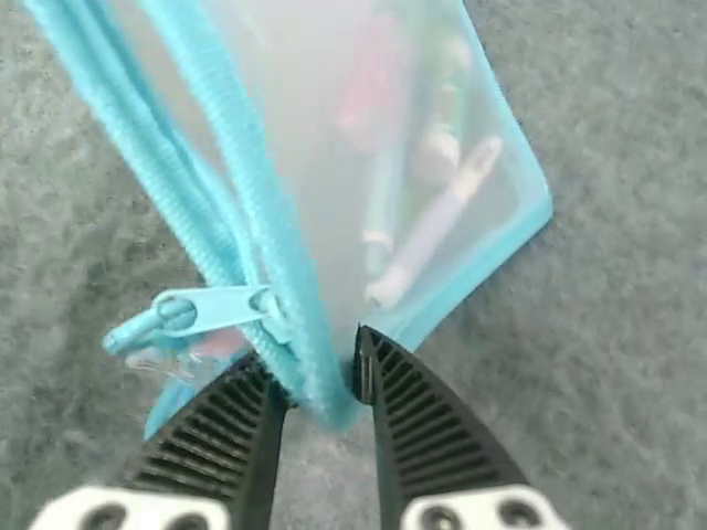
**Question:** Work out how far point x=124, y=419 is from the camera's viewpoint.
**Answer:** I'd say 219 millimetres.

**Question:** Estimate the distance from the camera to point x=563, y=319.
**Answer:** It's roughly 243 millimetres from the lens.

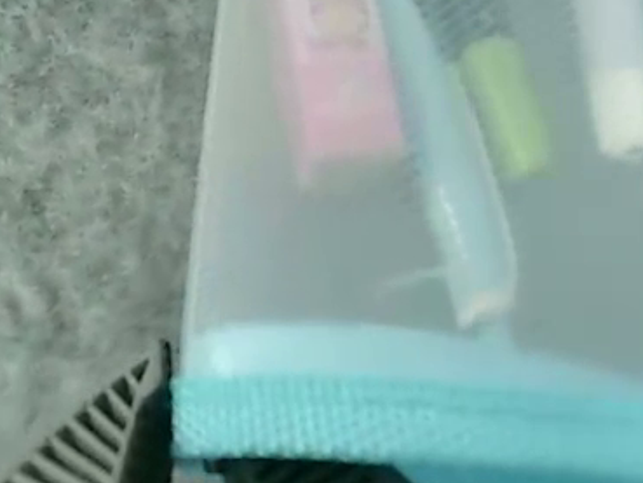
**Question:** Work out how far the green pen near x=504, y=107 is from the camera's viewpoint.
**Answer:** I'd say 166 millimetres.

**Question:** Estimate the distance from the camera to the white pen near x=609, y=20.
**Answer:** It's roughly 177 millimetres from the lens.

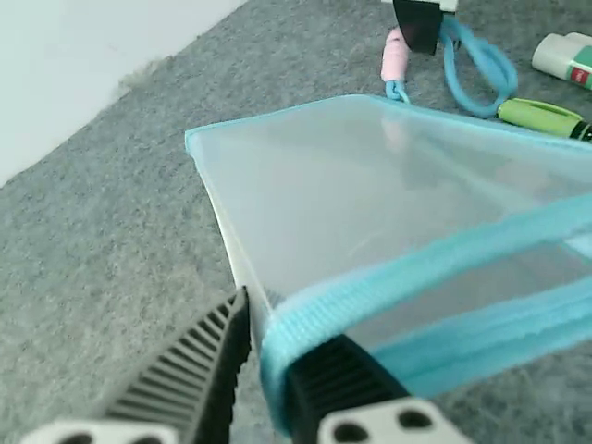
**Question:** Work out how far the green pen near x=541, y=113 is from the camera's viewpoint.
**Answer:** I'd say 192 millimetres.

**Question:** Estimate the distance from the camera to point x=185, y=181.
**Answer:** It's roughly 300 millimetres from the lens.

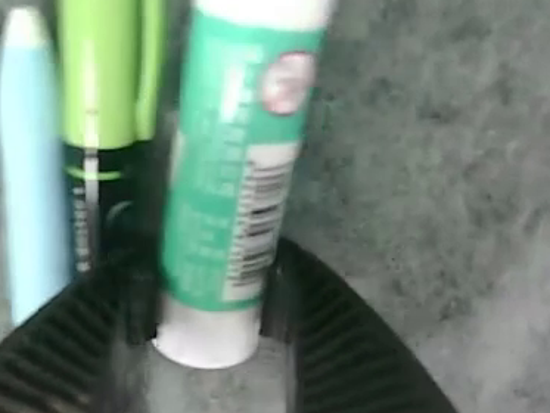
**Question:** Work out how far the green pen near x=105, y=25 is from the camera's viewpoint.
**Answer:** I'd say 98 millimetres.

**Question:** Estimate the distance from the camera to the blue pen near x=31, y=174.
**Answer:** It's roughly 108 millimetres from the lens.

